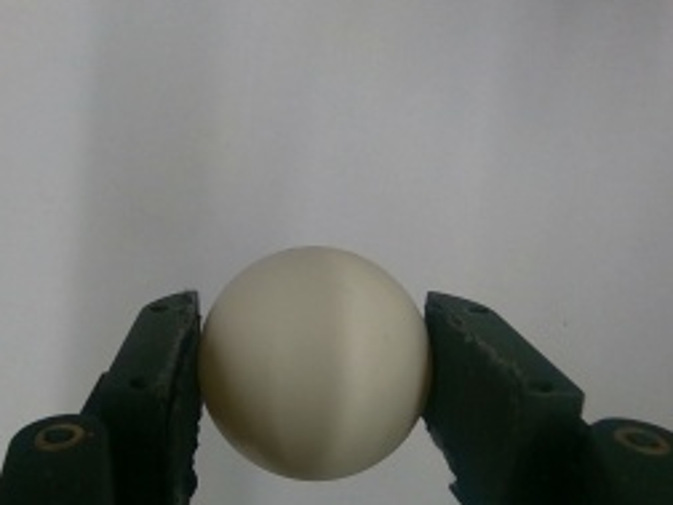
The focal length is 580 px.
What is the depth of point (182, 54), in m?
0.301
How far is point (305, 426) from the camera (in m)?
0.080
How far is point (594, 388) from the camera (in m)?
0.257
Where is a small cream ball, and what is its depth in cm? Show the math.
Pixel: (313, 380)
Edges: (315, 247), (315, 479)
Span in the image = 479 − 247 = 232 px
True span ≈ 3.4 cm
Distance from the camera = focal length × true span / span in the image = 580 × 3.4 / 232 = 8.5 cm
